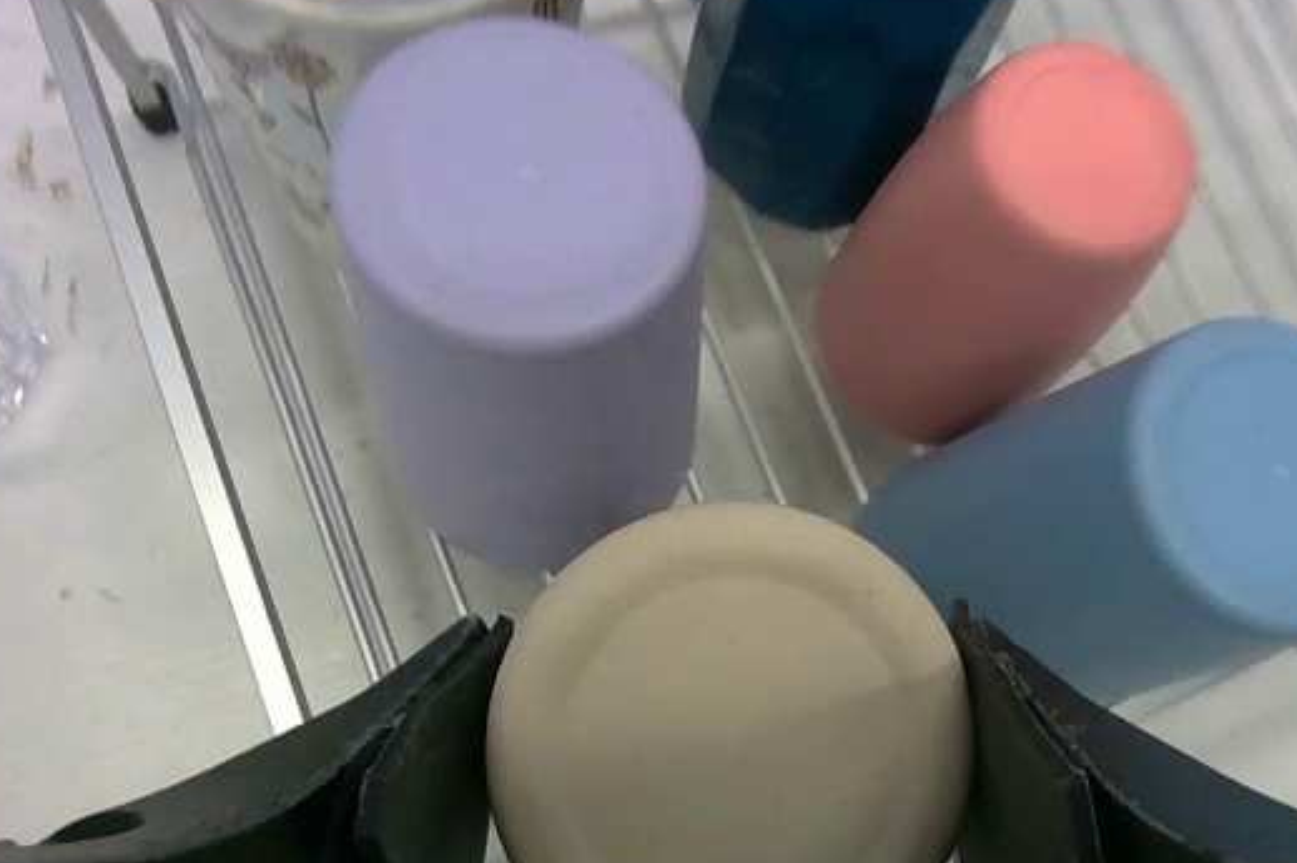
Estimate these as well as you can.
Width across the pink tumbler at pixel (1022, 224), please.
=> 6.2 cm.
Tell me the actual length of the pink tumbler at pixel (1022, 224).
=> 11.6 cm.
What is the true 3D distance from the light blue cup at pixel (1187, 513) to the pink tumbler at pixel (1022, 224)?
=> 7.4 cm.
How far from the camera would you say the pink tumbler at pixel (1022, 224) is?
=> 20.4 cm.
